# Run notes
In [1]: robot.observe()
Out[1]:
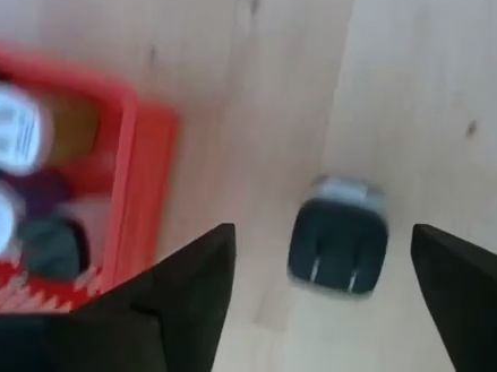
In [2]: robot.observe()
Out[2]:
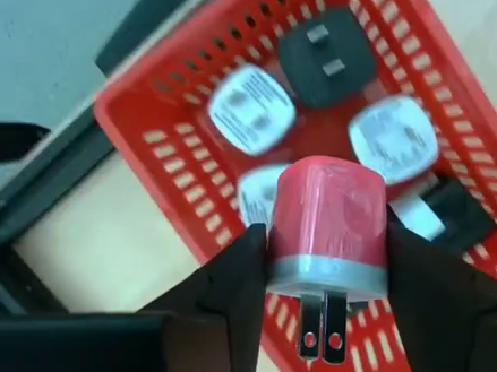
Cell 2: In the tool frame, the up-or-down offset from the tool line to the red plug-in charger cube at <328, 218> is 1.5 cm up.
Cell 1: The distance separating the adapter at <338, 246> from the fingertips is 1.2 cm.
